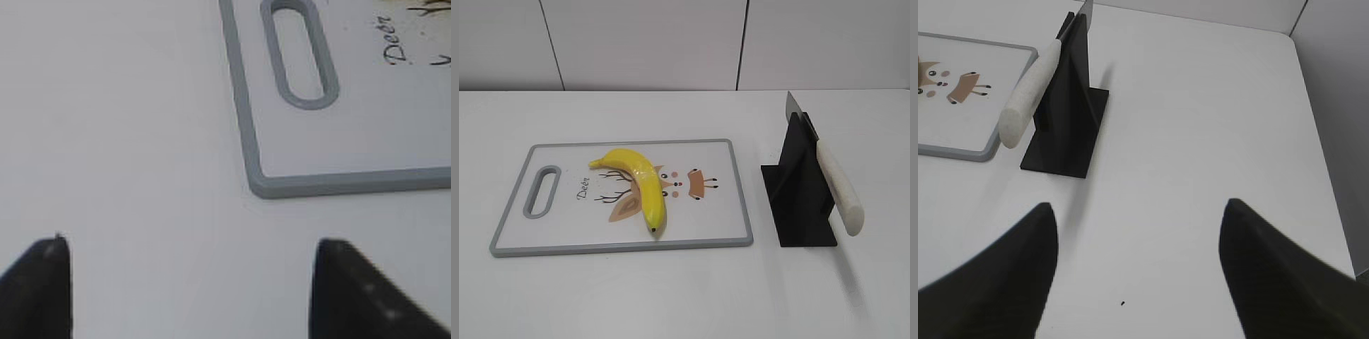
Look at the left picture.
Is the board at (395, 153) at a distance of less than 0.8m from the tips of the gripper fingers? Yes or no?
Yes.

